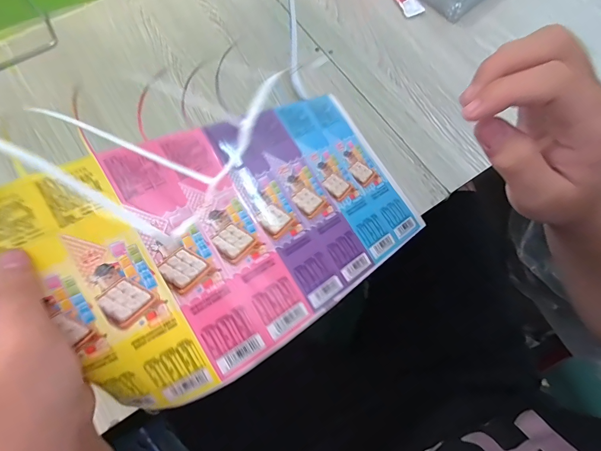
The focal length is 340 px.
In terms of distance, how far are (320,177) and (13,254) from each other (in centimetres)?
23.2

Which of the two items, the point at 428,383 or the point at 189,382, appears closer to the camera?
the point at 189,382

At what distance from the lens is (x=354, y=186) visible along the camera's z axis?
33.9cm

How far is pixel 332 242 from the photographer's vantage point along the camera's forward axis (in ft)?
0.988

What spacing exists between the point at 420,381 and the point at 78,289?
1.323 feet

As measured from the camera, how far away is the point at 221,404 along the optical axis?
463 millimetres

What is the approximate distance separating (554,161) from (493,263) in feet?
1.949

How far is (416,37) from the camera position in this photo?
0.446m

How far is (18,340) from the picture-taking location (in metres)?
0.180

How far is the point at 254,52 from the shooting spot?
0.439 m

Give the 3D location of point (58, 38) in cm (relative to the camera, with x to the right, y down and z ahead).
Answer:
(-32.7, -25.4, 45.2)

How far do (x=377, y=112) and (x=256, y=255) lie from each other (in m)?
0.252

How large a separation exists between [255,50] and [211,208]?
0.284 metres

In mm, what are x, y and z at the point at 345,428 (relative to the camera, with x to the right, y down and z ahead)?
(59, 261, 455)

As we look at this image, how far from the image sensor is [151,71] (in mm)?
436

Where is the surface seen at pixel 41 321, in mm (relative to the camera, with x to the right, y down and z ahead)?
(-147, 54, 195)

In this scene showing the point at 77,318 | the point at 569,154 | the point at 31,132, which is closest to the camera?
the point at 569,154

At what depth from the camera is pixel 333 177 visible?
0.329m

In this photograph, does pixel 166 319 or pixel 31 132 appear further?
pixel 31 132

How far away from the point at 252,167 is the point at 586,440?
32.0cm

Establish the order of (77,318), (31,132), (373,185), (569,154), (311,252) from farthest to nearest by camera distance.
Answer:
(31,132)
(373,185)
(311,252)
(77,318)
(569,154)

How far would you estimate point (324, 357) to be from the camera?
48.7 cm
